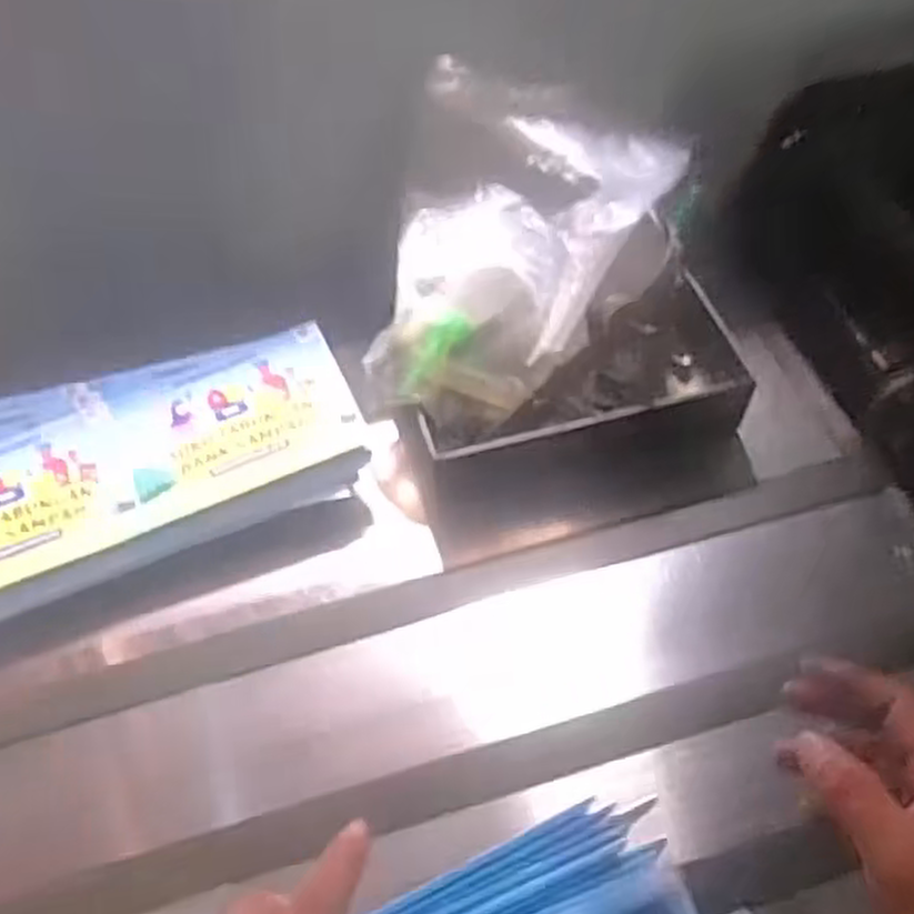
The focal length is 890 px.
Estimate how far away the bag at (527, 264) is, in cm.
61.3
